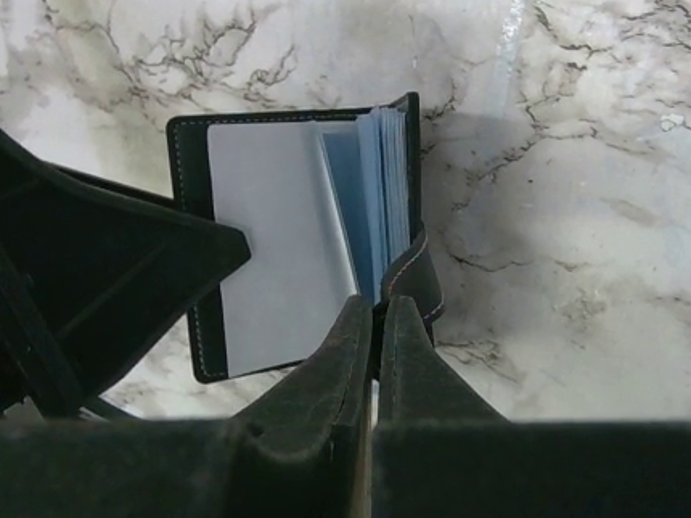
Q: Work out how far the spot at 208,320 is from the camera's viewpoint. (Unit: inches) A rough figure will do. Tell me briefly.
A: Approximately 10 inches.
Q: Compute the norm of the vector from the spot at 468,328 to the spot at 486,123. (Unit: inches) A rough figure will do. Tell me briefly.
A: Close to 3 inches.
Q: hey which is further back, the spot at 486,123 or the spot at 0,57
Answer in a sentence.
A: That's the spot at 0,57.
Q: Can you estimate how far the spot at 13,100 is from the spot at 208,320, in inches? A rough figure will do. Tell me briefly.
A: About 9 inches, straight-line.
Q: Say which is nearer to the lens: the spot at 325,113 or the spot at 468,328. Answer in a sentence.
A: The spot at 325,113 is the nearer one.
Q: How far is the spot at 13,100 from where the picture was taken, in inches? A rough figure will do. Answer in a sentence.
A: That's 15 inches.
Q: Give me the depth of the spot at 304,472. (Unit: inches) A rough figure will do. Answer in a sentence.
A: The spot at 304,472 sits about 2 inches away.
